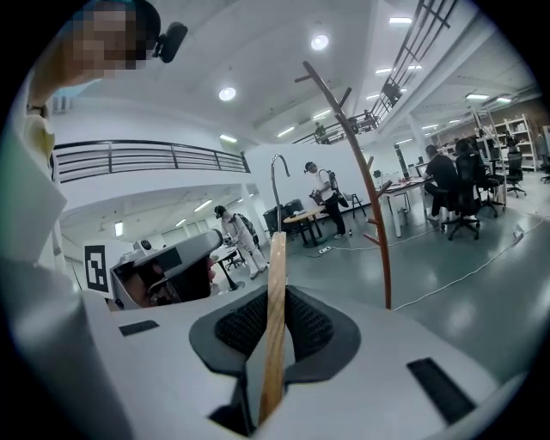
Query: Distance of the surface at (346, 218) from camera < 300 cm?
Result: No
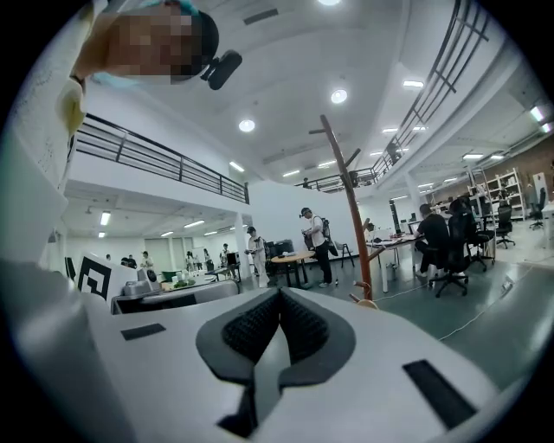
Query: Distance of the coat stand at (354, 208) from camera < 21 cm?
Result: No
